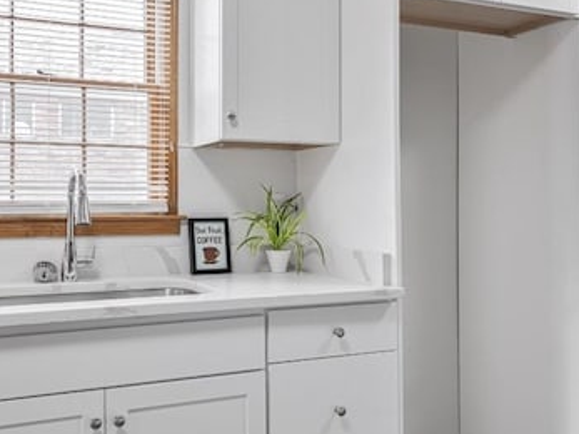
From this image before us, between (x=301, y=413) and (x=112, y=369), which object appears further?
(x=301, y=413)

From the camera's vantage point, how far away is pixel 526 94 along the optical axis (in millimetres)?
2658

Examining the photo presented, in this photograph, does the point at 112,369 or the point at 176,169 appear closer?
the point at 112,369

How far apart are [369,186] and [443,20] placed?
0.80m

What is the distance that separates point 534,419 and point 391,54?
1.56 meters

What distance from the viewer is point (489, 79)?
9.20 ft

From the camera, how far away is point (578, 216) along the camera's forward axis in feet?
8.24

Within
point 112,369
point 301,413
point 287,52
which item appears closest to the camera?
point 112,369

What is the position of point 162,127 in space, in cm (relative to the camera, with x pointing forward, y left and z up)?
(240, 49, 34)

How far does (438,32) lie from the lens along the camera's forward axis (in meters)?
2.91

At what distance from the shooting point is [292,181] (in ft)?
8.71

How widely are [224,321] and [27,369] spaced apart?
546 millimetres

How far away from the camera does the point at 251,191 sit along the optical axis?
2555 millimetres

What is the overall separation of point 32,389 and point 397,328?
45.0 inches

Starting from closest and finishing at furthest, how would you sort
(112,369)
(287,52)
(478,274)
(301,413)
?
(112,369) < (301,413) < (287,52) < (478,274)

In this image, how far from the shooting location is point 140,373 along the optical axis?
5.52 feet

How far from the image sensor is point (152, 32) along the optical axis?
238 cm

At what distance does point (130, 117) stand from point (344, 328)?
3.59ft

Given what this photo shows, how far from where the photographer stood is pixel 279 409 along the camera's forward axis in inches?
74.8

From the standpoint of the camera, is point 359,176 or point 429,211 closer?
point 359,176

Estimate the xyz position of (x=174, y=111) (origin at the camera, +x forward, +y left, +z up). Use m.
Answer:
(2.40, 0.44, 0.41)

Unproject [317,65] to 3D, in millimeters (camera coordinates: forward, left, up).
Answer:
(2346, -99, 550)

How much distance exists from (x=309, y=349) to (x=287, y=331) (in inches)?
3.8
